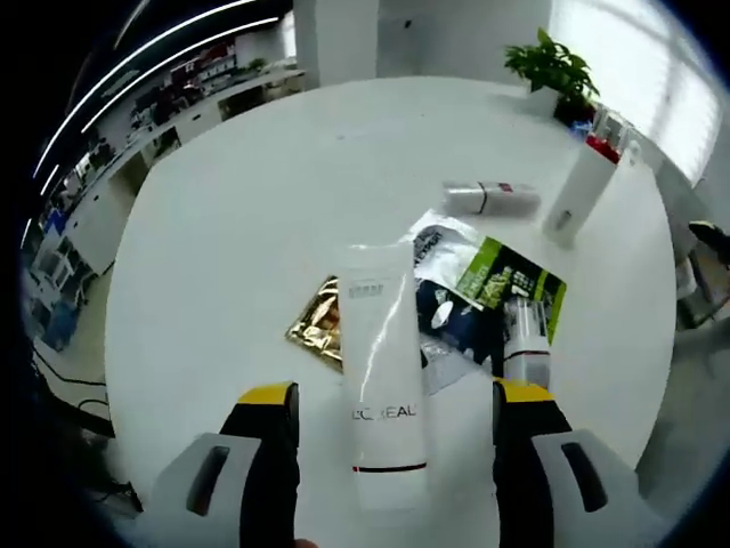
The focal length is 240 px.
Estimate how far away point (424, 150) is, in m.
0.32
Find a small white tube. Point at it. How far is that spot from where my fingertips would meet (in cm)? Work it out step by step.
Where the fingertips would meet: at (384, 374), depth ≈ 12.4 cm
Small white tube: at (379, 328), depth ≈ 14.2 cm
Forward = object depth - fingertip depth = 14.2 - 12.4 = 1.8 cm
Right of the fingertips ≈ -0.3 cm
Down from the fingertips ≈ -2.3 cm
Distance = √(forward² + right² + down²) = √(1.8² + (-0.3)² + (-2.3)²) = 2.9 cm
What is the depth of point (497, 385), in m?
0.10
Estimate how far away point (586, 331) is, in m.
0.17
